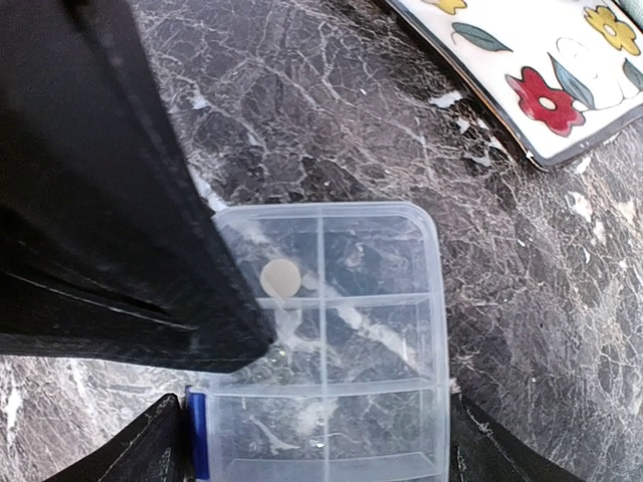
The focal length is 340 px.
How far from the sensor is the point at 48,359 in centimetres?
9.9

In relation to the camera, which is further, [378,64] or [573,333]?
[378,64]

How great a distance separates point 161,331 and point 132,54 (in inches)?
2.00

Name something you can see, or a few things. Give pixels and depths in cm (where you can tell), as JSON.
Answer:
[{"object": "clear plastic compartment box", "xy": [342, 341]}, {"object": "single round tan pill", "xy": [280, 277], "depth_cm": 10.9}, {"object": "white flower-patterned tray", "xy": [522, 70], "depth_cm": 12.5}]

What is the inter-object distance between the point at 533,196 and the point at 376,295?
0.08m

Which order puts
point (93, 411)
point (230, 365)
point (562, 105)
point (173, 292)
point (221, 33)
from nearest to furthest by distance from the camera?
point (173, 292), point (230, 365), point (93, 411), point (562, 105), point (221, 33)

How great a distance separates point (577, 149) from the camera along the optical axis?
102mm

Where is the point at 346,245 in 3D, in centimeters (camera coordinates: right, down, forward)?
(1.1, 0.1, 11.2)

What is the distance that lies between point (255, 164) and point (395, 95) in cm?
6.4

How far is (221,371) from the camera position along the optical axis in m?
0.07

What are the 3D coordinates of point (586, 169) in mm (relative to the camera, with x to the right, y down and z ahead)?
(127, -34, 122)

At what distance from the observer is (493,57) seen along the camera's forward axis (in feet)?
0.41

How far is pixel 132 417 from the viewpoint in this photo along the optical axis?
0.311 ft

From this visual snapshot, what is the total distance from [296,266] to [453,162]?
2.79 inches

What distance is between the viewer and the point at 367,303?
106mm

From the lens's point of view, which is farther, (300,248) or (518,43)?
(518,43)

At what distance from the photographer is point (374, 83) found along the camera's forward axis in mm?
132

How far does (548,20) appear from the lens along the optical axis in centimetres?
14.1
